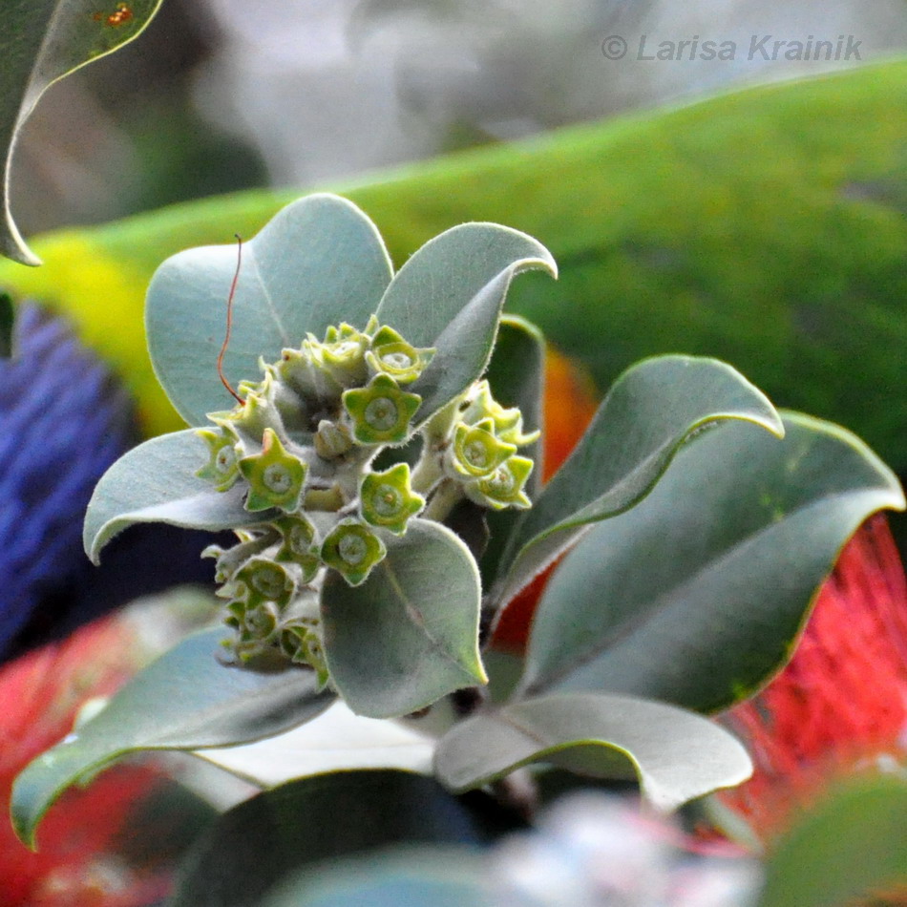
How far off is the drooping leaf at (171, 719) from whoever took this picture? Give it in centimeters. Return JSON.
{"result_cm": 20.2}
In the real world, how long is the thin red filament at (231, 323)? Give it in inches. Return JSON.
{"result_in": 0.8}
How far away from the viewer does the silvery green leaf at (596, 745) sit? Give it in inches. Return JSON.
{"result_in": 7.7}
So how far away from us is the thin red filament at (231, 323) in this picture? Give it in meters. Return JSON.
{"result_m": 0.208}
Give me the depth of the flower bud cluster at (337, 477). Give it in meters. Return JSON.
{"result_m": 0.188}
